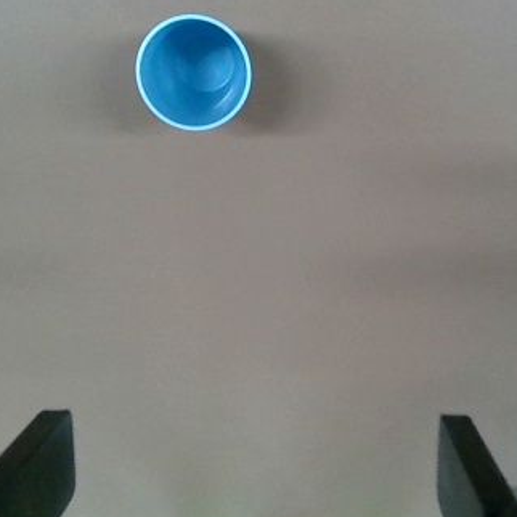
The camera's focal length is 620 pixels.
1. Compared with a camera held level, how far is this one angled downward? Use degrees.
68 deg.
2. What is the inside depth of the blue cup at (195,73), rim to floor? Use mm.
104 mm.
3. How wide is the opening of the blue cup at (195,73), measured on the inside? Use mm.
72 mm.
